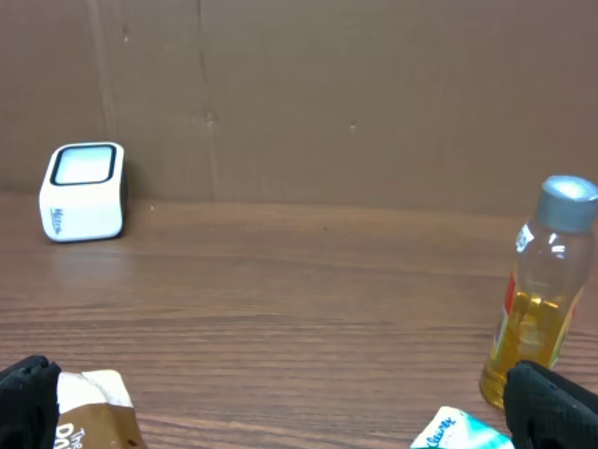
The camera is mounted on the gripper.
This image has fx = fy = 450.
Aiming the tool tip at the snack bag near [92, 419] without moving forward requires 13cm to the left and 16cm down.
Lining my fingers up with the oil bottle takes a sideways move of 15cm to the right.
The approach-axis offset between the TCP and the oil bottle is 16cm.
